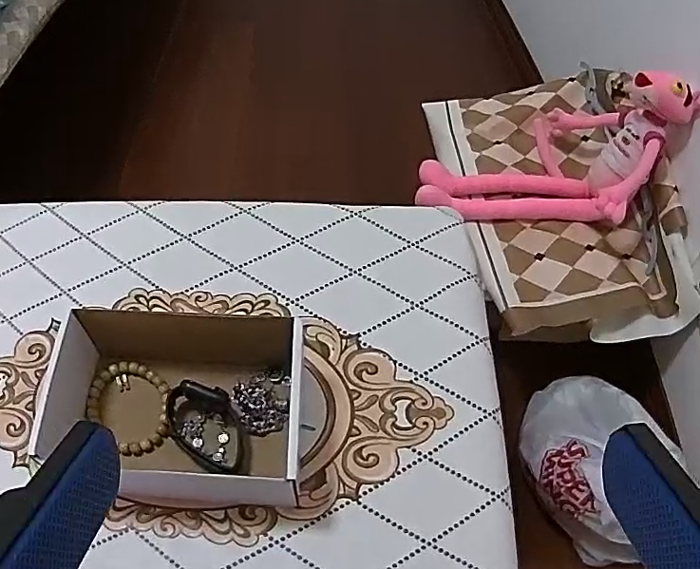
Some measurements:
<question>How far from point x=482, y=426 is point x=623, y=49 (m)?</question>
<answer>0.829 m</answer>
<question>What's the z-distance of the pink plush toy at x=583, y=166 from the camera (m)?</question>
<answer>0.947 m</answer>
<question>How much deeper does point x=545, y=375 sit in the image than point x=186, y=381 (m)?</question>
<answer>0.516 m</answer>
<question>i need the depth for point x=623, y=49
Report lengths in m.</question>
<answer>0.930 m</answer>
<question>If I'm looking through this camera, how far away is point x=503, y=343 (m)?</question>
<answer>0.990 m</answer>
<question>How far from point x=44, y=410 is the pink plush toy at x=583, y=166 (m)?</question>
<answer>0.900 m</answer>
